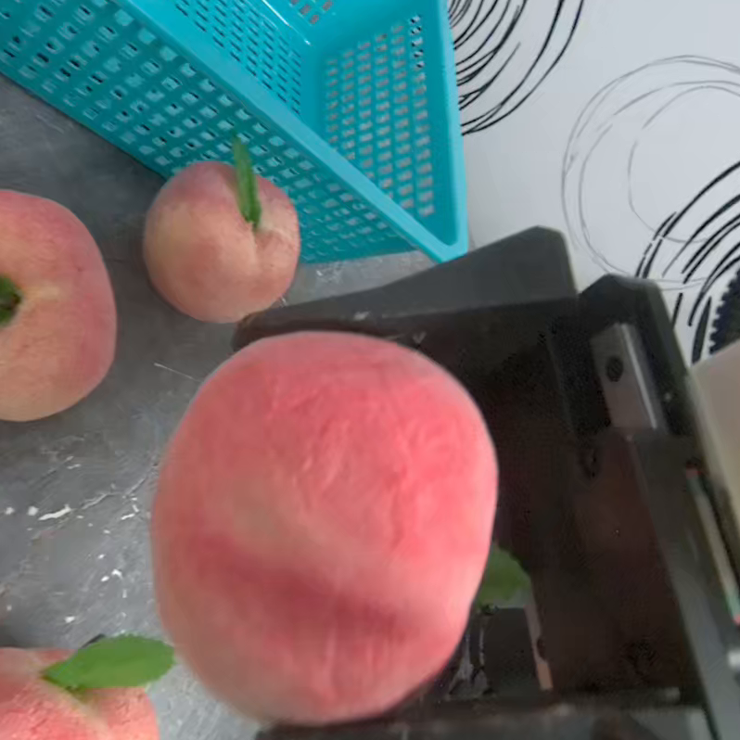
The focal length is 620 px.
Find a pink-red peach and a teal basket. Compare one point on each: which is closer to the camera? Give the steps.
Pink-red peach: pixel (326, 480), depth ≈ 10.6 cm
Teal basket: pixel (234, 5), depth ≈ 44.7 cm
Depths: 10.6 < 44.7
Answer: pink-red peach
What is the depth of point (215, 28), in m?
0.42
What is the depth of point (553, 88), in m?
0.65
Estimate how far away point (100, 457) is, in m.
0.29
